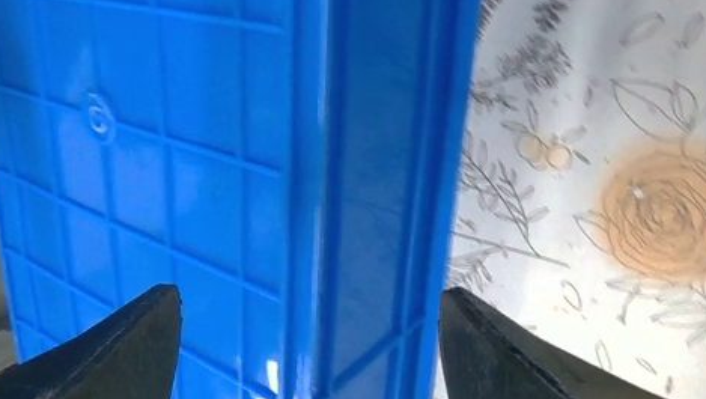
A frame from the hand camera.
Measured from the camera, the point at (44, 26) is 22 cm away.
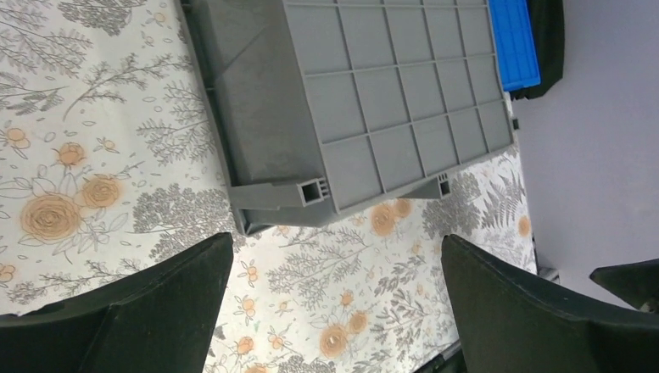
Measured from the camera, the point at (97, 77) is 34 cm away.
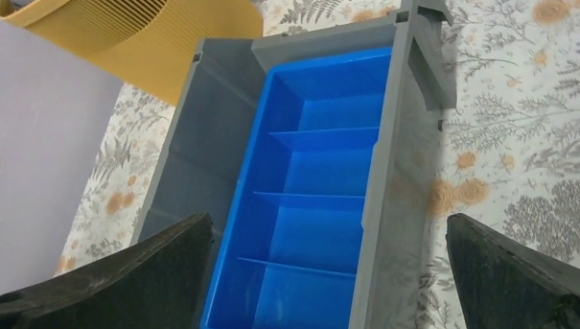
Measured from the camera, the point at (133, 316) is 9 cm away.
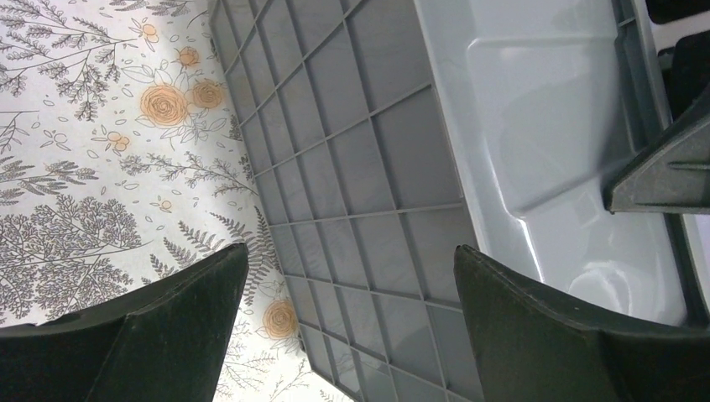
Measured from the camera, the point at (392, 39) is 16 cm away.
